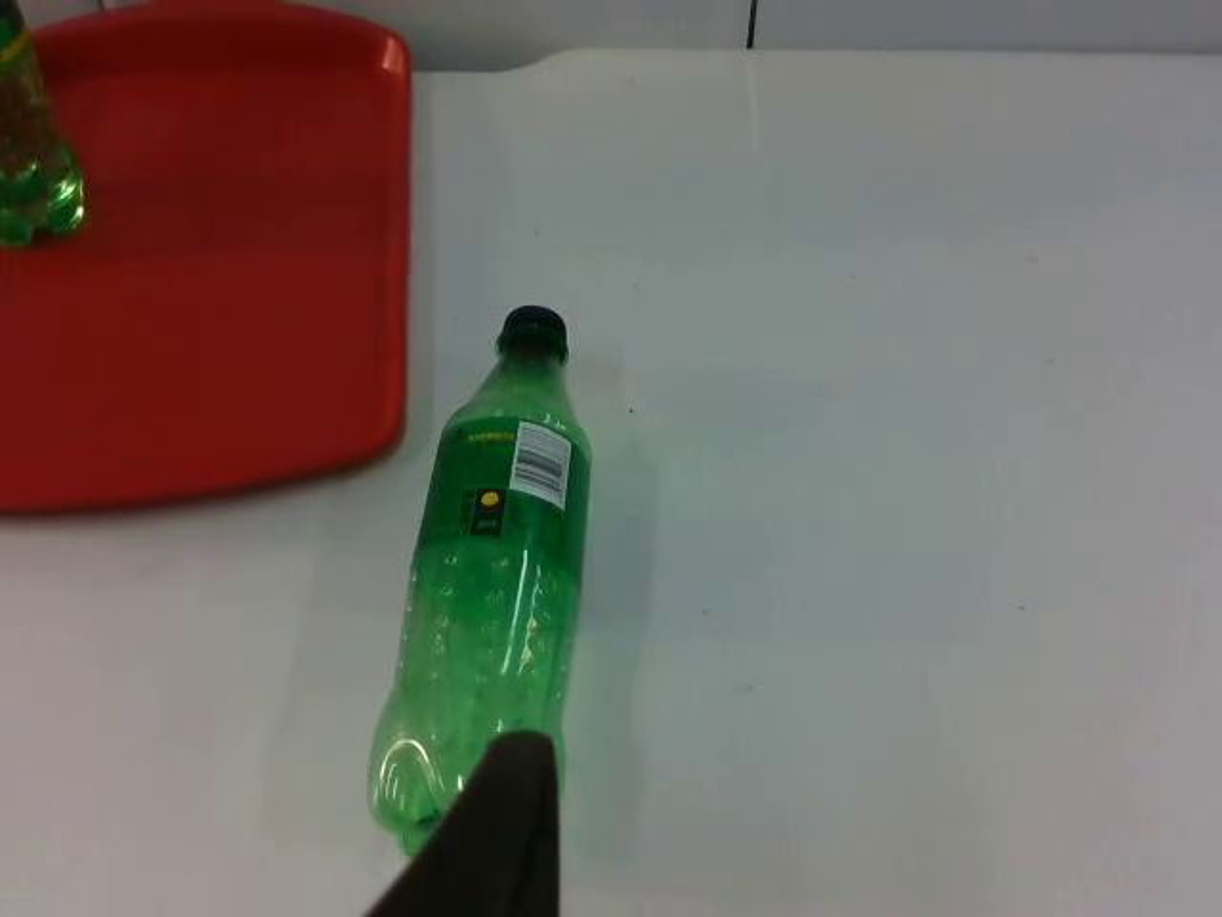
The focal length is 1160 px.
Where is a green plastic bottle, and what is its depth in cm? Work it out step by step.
Location: (491, 602)
Opposite edges: (410, 566), (578, 603)
Span in pixels = √((578 − 410)² + (603 − 566)²) = 172 px
True span ≈ 6.2 cm
Depth = focal length × true span / span in pixels = 1160 × 6.2 / 172 = 41.8 cm
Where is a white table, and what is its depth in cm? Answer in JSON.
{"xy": [917, 480], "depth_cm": 50.5}
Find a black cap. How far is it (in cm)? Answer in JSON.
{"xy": [531, 331], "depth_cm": 50.4}
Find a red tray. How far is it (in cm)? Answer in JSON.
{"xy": [212, 287], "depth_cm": 57.6}
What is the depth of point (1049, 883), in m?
0.394
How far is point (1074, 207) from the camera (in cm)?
62.5
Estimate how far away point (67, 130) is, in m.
0.660
